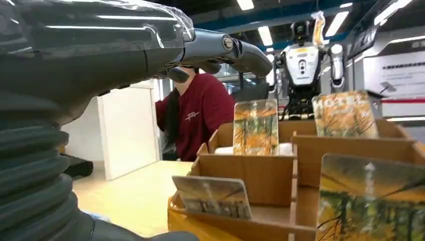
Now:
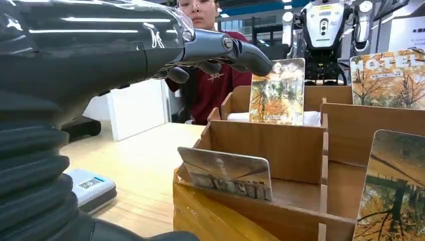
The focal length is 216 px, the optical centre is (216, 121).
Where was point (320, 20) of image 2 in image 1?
[298, 61]
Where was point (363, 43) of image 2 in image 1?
[339, 80]
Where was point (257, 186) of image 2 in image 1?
[237, 205]
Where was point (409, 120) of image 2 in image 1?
[360, 146]
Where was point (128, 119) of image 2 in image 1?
[120, 159]
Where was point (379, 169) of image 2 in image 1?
[328, 184]
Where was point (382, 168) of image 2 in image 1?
[330, 184]
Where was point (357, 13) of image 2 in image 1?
[330, 54]
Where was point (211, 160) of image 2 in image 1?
[199, 185]
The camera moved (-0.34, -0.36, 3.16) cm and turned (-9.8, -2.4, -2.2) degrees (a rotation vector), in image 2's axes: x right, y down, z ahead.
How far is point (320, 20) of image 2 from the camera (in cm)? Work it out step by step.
Match in image 1: (298, 61)
Lens distortion: small
With the camera's turn undone = (298, 61) rotated by (9.8, 2.4, 2.2) degrees = (318, 21)
Parallax in x = 318 - 320 = -2 px, too small to triangulate
Depth by eye: about 165.6 cm
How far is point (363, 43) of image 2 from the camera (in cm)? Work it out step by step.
Match in image 1: (339, 80)
Lens distortion: small
With the camera's turn undone = (339, 80) rotated by (9.8, 2.4, 2.2) degrees = (360, 44)
Parallax in x = 360 - 363 = -3 px, too small to triangulate
Depth by eye: about 162.7 cm
